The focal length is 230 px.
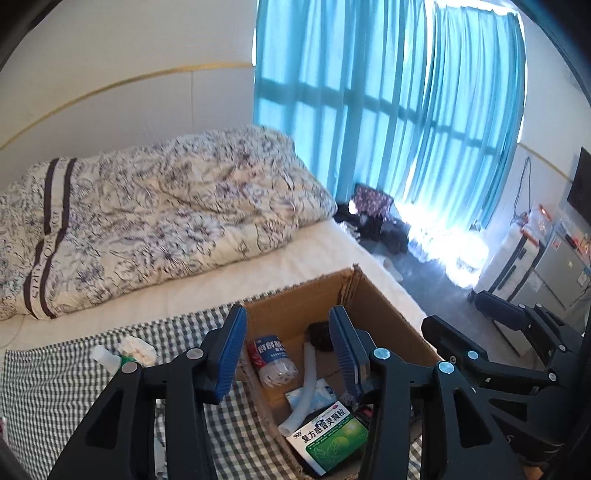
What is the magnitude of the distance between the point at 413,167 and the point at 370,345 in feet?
7.773

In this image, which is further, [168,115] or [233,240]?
[168,115]

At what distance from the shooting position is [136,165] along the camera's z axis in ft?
2.164

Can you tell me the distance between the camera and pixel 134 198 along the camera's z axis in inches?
25.29

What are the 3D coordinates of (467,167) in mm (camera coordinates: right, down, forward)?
(1556, -743, 1386)

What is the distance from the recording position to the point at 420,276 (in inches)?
57.30

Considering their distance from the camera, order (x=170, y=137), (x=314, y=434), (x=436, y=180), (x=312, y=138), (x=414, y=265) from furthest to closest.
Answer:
(x=436, y=180) > (x=414, y=265) > (x=312, y=138) > (x=170, y=137) > (x=314, y=434)

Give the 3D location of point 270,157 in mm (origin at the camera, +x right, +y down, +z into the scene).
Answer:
(-56, -327, 727)

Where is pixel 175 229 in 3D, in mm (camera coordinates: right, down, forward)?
(-302, -65, 566)

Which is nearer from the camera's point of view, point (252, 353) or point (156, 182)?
point (252, 353)

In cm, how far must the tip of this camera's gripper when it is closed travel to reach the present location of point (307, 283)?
21.7

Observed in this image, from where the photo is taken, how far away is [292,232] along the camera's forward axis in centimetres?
61.1

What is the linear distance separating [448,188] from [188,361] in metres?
2.284

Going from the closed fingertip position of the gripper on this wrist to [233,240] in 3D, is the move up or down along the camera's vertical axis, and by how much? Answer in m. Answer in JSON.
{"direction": "up", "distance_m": 0.067}

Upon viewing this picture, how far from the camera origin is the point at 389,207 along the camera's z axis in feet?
6.145

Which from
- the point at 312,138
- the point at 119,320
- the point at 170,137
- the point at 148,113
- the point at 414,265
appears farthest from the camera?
the point at 414,265

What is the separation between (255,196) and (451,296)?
1.508 m

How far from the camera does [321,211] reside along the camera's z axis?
68.1 cm

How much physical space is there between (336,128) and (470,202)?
1320 mm

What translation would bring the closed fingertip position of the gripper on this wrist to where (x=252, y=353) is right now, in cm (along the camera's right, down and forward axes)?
(-5.7, 13.2, 22.4)

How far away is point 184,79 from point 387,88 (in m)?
1.472

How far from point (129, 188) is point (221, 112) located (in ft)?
2.183

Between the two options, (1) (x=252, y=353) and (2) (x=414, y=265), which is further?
(2) (x=414, y=265)

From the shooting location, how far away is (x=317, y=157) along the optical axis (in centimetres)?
148.3

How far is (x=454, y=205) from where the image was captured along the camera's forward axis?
1633 millimetres

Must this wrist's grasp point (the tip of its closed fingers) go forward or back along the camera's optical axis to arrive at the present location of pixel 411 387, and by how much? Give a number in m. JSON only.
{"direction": "back", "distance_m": 0.072}

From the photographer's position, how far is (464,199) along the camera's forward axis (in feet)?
4.966
